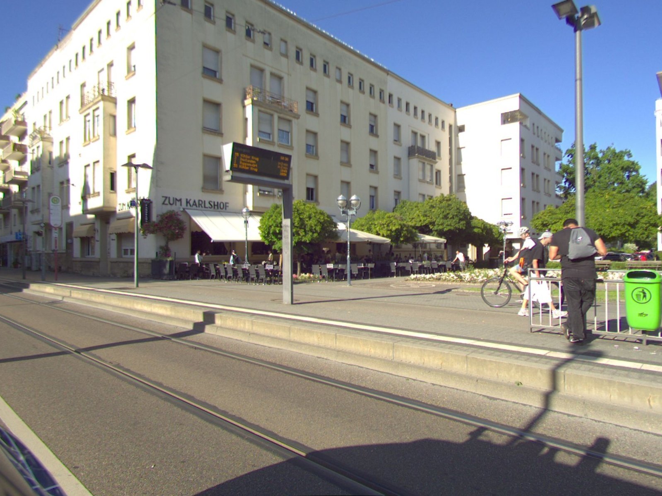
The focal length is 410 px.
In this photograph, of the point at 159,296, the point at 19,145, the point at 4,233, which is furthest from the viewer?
the point at 4,233

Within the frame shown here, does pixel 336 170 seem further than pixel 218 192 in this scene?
Yes

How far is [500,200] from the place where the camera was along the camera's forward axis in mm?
45865

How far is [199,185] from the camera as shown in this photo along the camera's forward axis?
980 inches

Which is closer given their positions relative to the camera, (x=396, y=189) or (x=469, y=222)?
(x=469, y=222)

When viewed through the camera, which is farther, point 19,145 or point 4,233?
point 4,233

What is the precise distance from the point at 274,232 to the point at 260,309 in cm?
1222

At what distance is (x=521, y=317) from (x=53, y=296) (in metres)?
15.1

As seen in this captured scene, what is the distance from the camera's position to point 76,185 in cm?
3197

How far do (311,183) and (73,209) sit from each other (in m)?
18.4

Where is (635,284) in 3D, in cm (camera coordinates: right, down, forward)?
(374, 44, 494)

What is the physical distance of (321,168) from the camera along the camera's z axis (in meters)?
32.5

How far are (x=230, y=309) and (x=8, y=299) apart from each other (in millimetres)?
11346

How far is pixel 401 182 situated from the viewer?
1613 inches

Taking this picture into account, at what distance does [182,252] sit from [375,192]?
1959 cm

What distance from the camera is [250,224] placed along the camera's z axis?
2604cm

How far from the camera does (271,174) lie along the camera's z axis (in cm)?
945

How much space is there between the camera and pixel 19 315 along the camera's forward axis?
11010 mm

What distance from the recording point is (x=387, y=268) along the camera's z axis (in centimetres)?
2558

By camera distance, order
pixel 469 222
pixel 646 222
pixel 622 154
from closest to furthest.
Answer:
1. pixel 646 222
2. pixel 469 222
3. pixel 622 154

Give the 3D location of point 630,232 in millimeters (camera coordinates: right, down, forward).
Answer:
(20673, -1009, 27727)

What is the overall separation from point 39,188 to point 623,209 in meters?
46.5

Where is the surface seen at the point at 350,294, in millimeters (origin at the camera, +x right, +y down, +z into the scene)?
(672, 1523, 13915)
